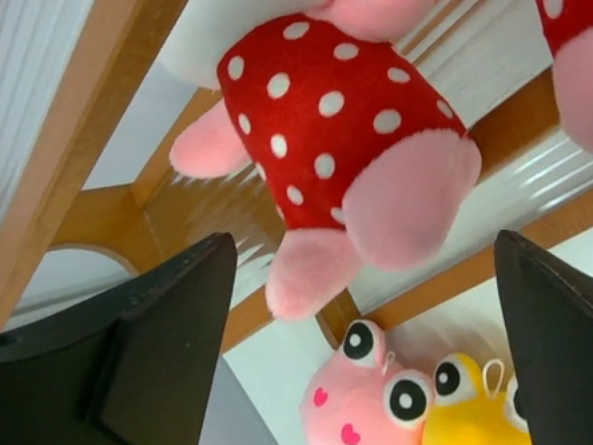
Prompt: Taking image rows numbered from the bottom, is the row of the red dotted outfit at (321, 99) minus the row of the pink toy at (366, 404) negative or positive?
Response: Positive.

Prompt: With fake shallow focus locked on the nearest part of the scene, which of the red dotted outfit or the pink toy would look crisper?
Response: The red dotted outfit.

